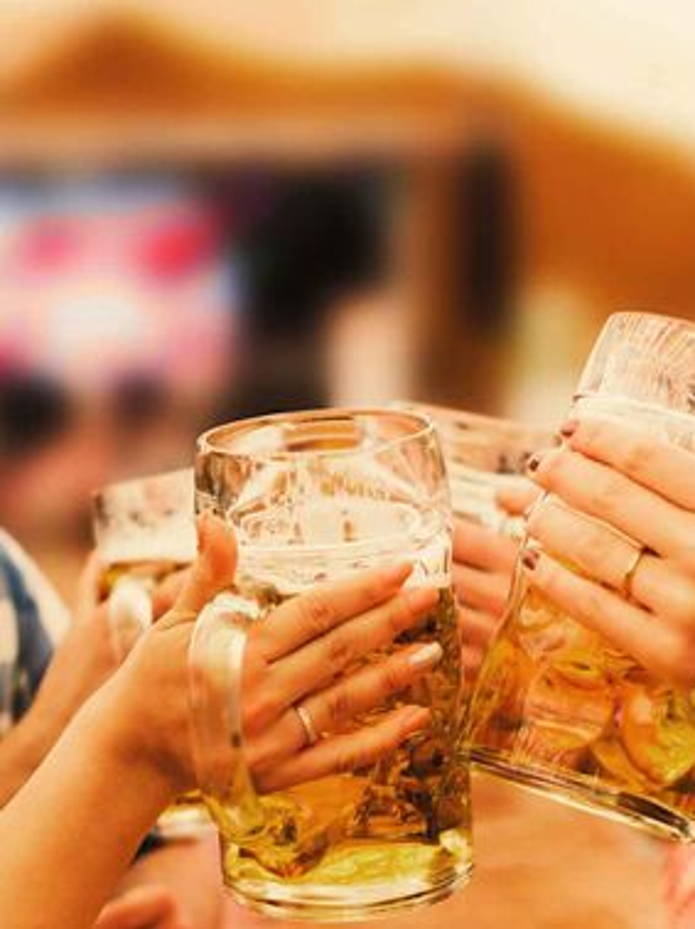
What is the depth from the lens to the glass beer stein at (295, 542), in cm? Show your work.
Edges: (307, 409), (343, 920)
Physical span parallel to the image plane: about 26.3 cm
Apparent span = sqrt((343 - 307)^2 + (920 - 409)^2) = 512 px
Focal length: about 1700 px
Distance from the camera = focal length * physical span / apparent span = 1700 * 26.3 / 512 = 87.3 cm
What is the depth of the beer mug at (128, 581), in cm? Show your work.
Edges: (153, 473), (165, 840)
Physical span parallel to the image plane: about 26.4 cm
Apparent span = sqrt((165 - 153)^2 + (840 - 473)^2) = 367 px
Distance from the camera = focal length * physical span / apparent span = 1700 * 26.4 / 367 = 122.3 cm
